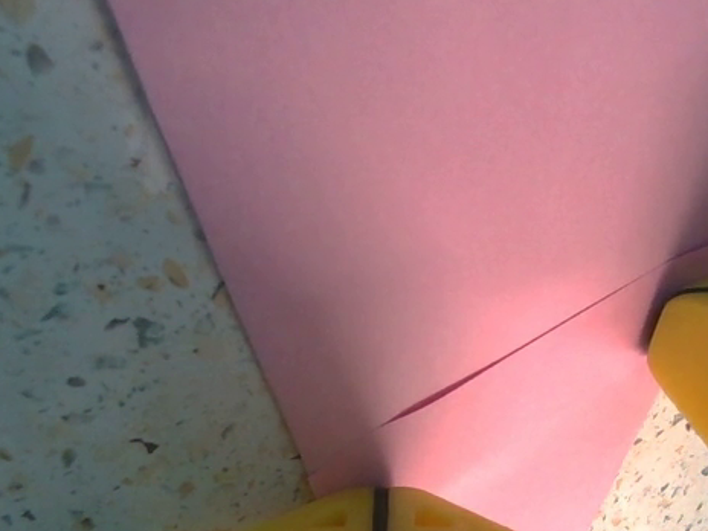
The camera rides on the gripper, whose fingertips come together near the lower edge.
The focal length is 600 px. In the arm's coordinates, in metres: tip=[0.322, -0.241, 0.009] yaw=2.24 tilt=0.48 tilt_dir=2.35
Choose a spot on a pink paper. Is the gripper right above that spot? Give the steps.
Pink paper: at (441, 141)
Going straight down, the gripper lands at: (375, 511)
Offset right in the picture ≈ 0.009 m
Offset up in the picture ≈ 0.057 m
Picture right, in the arm's axes = (cos(yaw), sin(yaw)) = (cos(2.24), sin(2.24)) = (-0.620, 0.784)
Picture up, in the arm's axes = (-sin(yaw), cos(yaw)) = (-0.784, -0.620)
Move = offset right × picture right + offset up × picture up = 0.009 × (-0.620, 0.784) + 0.057 × (-0.784, -0.620) = (-0.050, -0.028) m
Target = tip + move = (0.322, -0.241) + (-0.050, -0.028) = (0.272, -0.269) m
Length of the move = √((-0.050)² + (-0.028)²) = 0.057 m
Lined up (within 0.02 m)? 0.057 ≥ 0.02, so no
